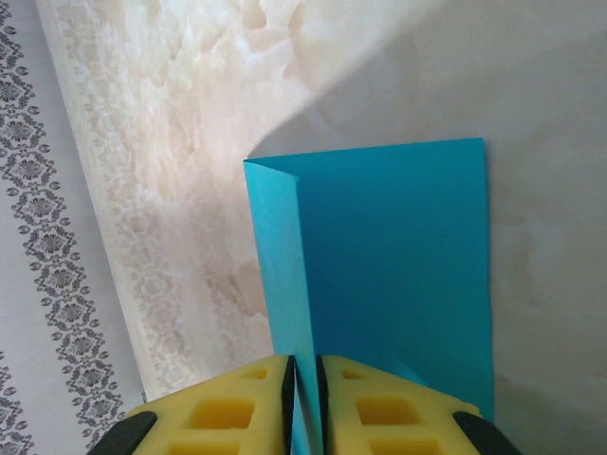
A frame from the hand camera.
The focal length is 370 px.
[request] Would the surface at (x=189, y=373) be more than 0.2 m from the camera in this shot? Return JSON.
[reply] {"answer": true}
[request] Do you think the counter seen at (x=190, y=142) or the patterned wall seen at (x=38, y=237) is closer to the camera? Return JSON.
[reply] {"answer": "counter"}
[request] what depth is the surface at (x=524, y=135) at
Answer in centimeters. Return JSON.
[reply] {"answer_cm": 6.3}
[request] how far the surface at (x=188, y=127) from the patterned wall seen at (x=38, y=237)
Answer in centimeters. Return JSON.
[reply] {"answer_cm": 54.3}
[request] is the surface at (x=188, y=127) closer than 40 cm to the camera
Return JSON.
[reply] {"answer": true}
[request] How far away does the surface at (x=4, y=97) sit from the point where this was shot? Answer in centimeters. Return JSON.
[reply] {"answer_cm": 55.3}
